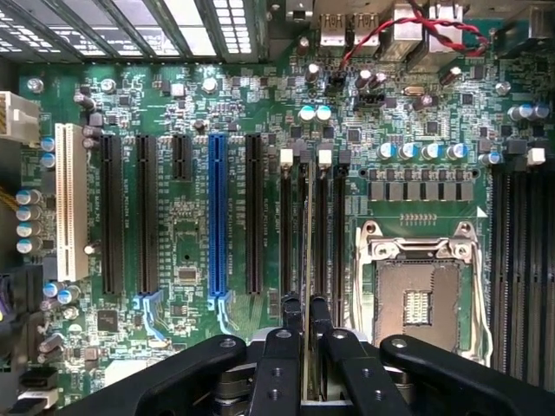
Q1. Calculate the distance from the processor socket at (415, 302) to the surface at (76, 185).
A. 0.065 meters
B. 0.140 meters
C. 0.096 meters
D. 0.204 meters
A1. D

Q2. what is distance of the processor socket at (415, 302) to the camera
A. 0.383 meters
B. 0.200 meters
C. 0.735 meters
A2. B

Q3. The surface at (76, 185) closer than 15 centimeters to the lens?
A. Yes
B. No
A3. B

